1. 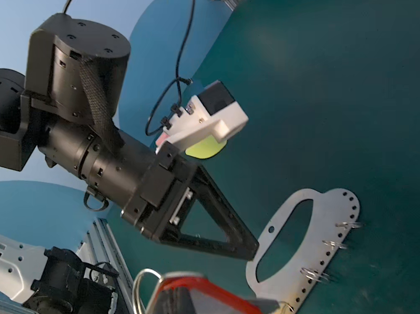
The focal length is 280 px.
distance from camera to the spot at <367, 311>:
0.252 meters
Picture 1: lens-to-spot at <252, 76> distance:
0.563 meters
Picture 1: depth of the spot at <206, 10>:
0.818 meters
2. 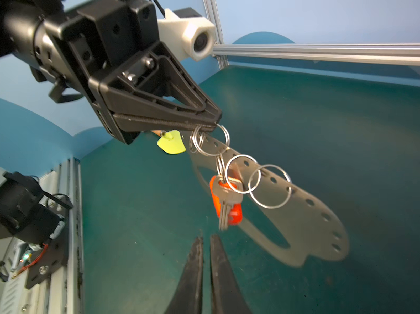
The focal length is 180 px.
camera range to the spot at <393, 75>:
0.403 meters
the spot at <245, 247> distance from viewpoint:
0.269 meters
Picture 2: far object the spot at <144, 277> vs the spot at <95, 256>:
The spot at <95, 256>
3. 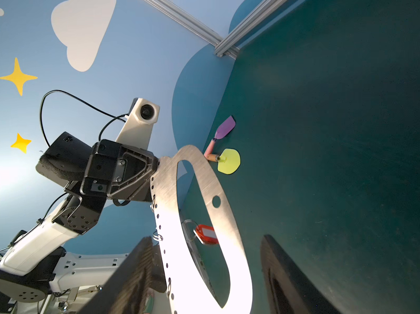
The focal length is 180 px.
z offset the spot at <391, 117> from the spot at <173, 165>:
0.057 meters
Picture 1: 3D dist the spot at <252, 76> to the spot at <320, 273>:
0.371 meters
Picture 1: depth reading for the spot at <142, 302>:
0.449 meters
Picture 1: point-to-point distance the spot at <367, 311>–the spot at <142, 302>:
0.319 meters
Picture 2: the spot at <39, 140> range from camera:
0.557 meters
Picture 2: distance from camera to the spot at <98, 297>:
0.281 meters
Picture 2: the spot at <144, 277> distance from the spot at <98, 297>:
0.075 meters
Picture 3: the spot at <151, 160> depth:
0.201 meters
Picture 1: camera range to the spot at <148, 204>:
0.198 meters
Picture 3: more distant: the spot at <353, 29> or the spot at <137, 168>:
The spot at <353, 29>
